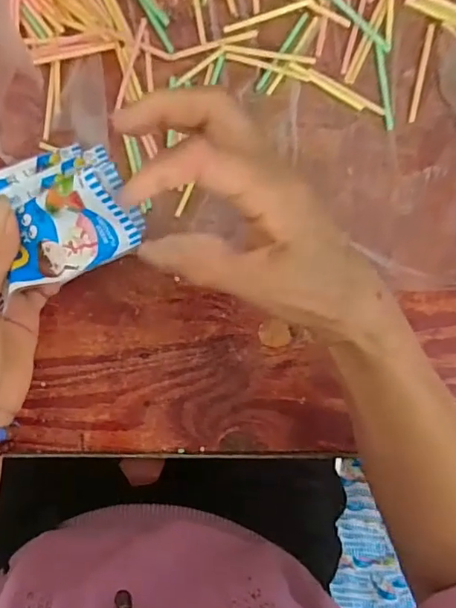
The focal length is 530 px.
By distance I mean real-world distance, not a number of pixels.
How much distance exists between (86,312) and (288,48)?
0.234m

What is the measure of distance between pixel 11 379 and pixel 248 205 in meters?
0.162

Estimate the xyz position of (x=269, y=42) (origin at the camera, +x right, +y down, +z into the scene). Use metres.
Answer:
(0.020, -0.176, 0.437)

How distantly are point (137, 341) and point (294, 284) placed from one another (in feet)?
0.541

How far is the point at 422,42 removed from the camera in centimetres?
45.8

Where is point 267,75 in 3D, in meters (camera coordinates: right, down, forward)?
(0.019, -0.154, 0.435)

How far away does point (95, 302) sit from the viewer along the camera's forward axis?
40.1 centimetres

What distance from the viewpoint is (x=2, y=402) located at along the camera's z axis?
28.6cm

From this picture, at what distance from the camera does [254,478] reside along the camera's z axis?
553mm

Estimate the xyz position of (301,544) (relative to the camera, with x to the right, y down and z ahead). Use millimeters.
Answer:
(72, 245, 525)

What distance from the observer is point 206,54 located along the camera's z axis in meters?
0.429

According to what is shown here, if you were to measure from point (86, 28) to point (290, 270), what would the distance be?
9.98 inches

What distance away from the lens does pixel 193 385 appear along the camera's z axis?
41.1cm

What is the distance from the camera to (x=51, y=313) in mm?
395

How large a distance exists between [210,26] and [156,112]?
18.8 centimetres

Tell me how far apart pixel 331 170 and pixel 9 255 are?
251 millimetres

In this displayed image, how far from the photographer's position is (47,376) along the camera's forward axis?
38.8 centimetres

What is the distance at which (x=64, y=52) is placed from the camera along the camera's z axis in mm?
400
